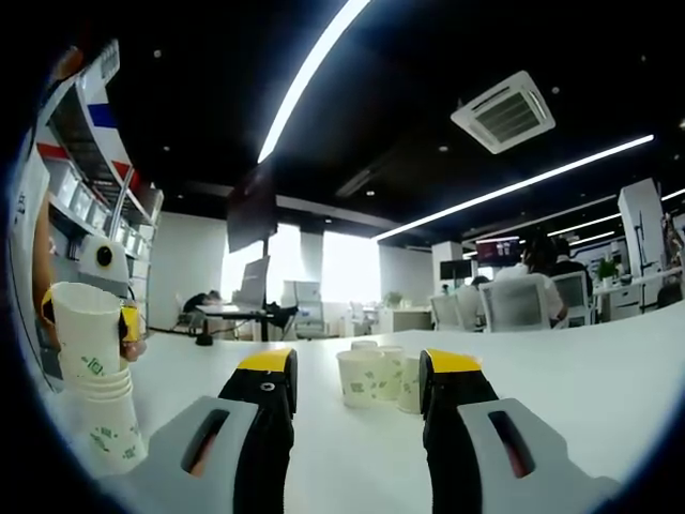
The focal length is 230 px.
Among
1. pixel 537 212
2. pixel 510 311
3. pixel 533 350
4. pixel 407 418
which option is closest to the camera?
pixel 407 418

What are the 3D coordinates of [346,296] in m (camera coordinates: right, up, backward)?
(-0.206, -1.167, -5.533)

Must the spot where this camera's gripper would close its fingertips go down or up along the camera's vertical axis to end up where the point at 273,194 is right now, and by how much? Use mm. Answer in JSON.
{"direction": "up", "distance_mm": 269}

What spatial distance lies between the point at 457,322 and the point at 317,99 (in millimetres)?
2661

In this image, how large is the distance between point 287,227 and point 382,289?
2950 mm

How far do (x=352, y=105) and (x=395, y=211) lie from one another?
3.023 meters

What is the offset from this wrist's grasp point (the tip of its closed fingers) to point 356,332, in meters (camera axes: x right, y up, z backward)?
(0.038, -1.698, -4.412)

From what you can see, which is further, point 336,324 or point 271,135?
point 336,324

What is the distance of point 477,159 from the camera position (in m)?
2.845

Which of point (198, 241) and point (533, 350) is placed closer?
point (533, 350)

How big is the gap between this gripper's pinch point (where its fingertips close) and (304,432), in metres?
0.192

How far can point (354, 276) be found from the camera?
19.012 feet

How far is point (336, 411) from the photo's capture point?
0.857 ft

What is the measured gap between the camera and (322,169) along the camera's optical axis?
3.505 m

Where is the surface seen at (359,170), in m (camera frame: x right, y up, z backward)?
(0.073, 1.258, -3.519)

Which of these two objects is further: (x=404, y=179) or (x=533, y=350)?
(x=404, y=179)

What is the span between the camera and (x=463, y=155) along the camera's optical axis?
2.824 metres

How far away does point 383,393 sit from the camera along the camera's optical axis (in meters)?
0.297

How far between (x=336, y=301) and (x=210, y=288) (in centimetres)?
295.1

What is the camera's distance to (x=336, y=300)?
17.653 ft

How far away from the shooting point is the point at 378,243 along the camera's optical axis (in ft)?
20.961

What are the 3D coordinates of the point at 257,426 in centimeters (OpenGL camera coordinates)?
(-3.3, -6.0, -5.4)

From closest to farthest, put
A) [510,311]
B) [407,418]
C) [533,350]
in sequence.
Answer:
[407,418] < [533,350] < [510,311]

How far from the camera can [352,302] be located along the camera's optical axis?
180.07 inches

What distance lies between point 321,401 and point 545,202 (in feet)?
18.750

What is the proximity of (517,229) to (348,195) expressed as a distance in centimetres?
455.3

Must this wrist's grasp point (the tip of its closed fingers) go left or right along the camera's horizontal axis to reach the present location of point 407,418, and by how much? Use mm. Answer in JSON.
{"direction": "right", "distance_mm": 58}
